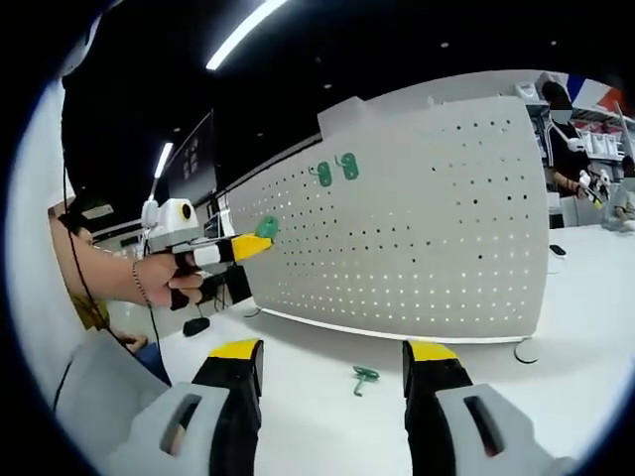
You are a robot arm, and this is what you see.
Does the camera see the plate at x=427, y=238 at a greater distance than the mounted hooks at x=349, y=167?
no
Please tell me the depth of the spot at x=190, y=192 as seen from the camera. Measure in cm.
79 cm
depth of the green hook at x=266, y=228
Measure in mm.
249 mm
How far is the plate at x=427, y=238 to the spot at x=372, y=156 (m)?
0.15 m
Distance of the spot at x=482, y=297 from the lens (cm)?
25 cm
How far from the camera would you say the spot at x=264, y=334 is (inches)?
18 in
